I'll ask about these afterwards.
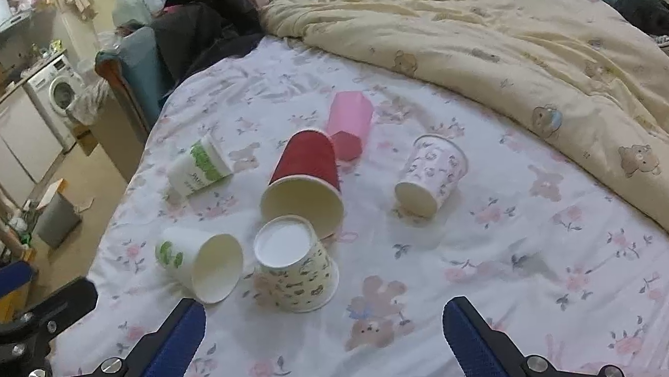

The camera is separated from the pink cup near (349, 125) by 39.9 cm.
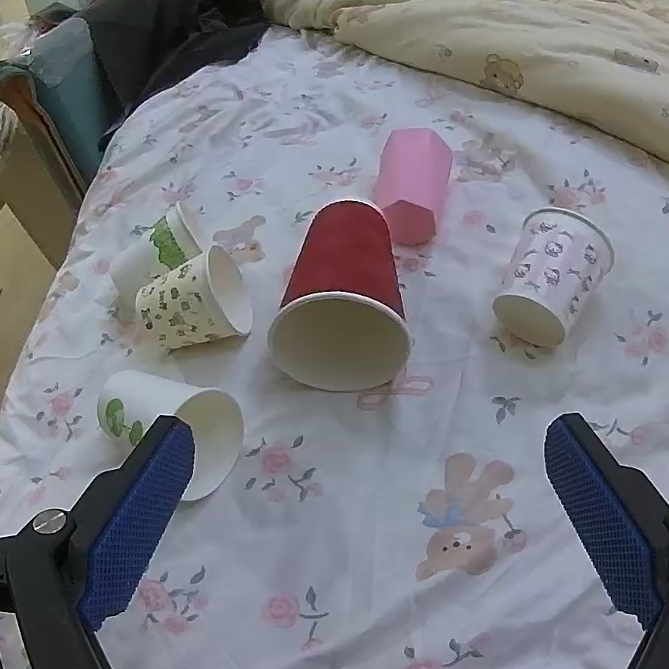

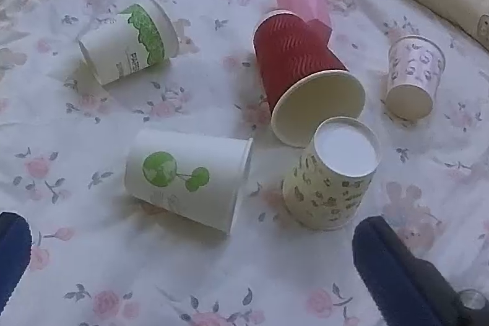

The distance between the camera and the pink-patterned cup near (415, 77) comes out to 33.6 cm.
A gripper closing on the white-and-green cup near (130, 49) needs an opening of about 5.9 cm.
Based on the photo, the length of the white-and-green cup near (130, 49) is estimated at 9.1 cm.
